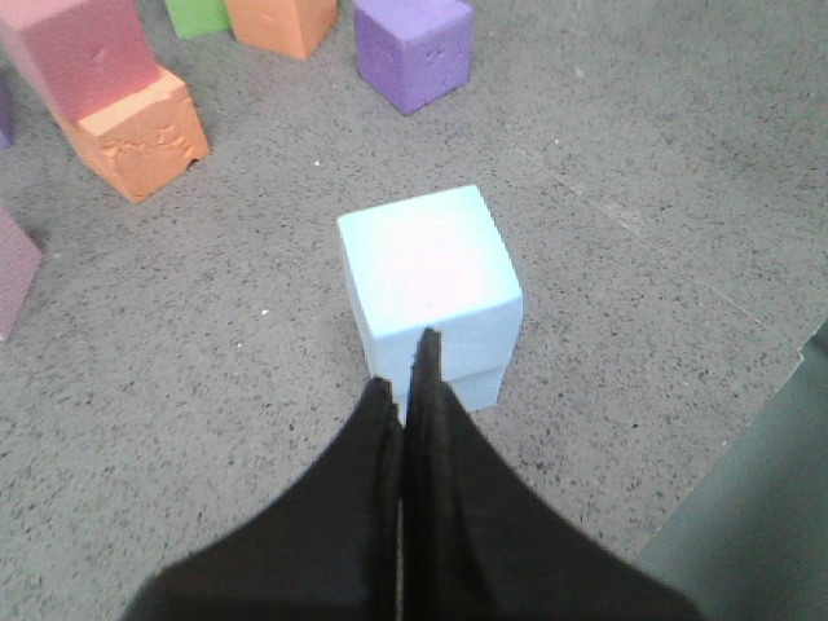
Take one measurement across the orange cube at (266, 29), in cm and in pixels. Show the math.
True size ≈ 7.3 cm
Opposite edges: (233, 29), (329, 29)
Apparent size = 329 - 233 = 96 px
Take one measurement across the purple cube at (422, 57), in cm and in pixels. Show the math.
True size ≈ 8.1 cm
Opposite edges: (357, 57), (470, 57)
Apparent size = 470 - 357 = 113 px
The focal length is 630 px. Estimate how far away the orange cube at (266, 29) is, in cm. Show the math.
Distance = focal length * true size / apparent size = 630 * 7.3 / 96 = 47.9 cm
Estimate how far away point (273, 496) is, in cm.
30.9
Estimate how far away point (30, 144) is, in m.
0.441
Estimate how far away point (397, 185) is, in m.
0.422
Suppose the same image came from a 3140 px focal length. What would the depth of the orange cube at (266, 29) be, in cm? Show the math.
Distance = focal length * true size / apparent size = 3140 * 7.3 / 96 = 238.8 cm
